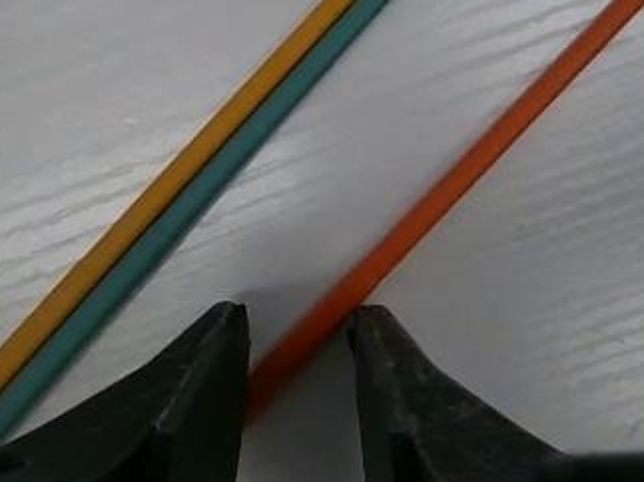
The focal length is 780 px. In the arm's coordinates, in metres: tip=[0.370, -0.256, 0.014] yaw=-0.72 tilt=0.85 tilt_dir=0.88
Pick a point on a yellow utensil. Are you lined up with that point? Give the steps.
Yellow utensil: pixel (164, 190)
Where the gripper would land, going straight down: (295, 319)
Gap right in the image ≈ -0.024 m
Gap up in the image ≈ 0.024 m
Image right, in the arm's axes = (cos(yaw), sin(yaw)) = (cos(-0.72), sin(-0.72)) = (0.752, -0.659)
Image up, in the arm's axes = (-sin(yaw), cos(yaw)) = (0.659, 0.752)
Move = gap right · image right + gap up · image up = -0.024 · (0.752, -0.659) + 0.024 · (0.659, 0.752) = (-0.002, 0.034) m
New position = tip + move = (0.370, -0.256) + (-0.002, 0.034) = (0.368, -0.222) m
Length of the move = √((-0.002)² + 0.034²) = 0.034 m
Lined up (within 0.02 m)? 0.034 ≥ 0.02, so no
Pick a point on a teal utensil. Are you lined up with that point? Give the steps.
Teal utensil: pixel (284, 98)
Where the gripper would land, going straight down: (295, 319)
Gap right in the image ≈ -0.001 m
Gap up in the image ≈ 0.040 m
Image right, in the arm's axes = (cos(yaw), sin(yaw)) = (cos(-0.72), sin(-0.72)) = (0.752, -0.659)
Image up, in the arm's axes = (-sin(yaw), cos(yaw)) = (0.659, 0.752)
Move = gap right · image right + gap up · image up = -0.001 · (0.752, -0.659) + 0.040 · (0.659, 0.752) = (0.026, 0.031) m
New position = tip + move = (0.370, -0.256) + (0.026, 0.031) = (0.396, -0.225) m
Length of the move = √(0.026² + 0.031²) = 0.040 m
Lined up (within 0.02 m)? 0.040 ≥ 0.02, so no
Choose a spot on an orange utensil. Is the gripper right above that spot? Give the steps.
Orange utensil: pixel (481, 162)
Where the gripper would land, going straight down: (295, 319)
Gap right in the image ≈ 0.034 m
Gap up in the image ≈ 0.029 m
Image right, in the arm's axes = (cos(yaw), sin(yaw)) = (cos(-0.72), sin(-0.72)) = (0.752, -0.659)
Image up, in the arm's axes = (-sin(yaw), cos(yaw)) = (0.659, 0.752)
Move = gap right · image right + gap up · image up = 0.034 · (0.752, -0.659) + 0.029 · (0.659, 0.752) = (0.045, -0.001) m
New position = tip + move = (0.370, -0.256) + (0.045, -0.001) = (0.415, -0.257) m
Length of the move = √(0.045² + (-0.001)²) = 0.045 m
Lined up (within 0.02 m)? 0.045 ≥ 0.02, so no
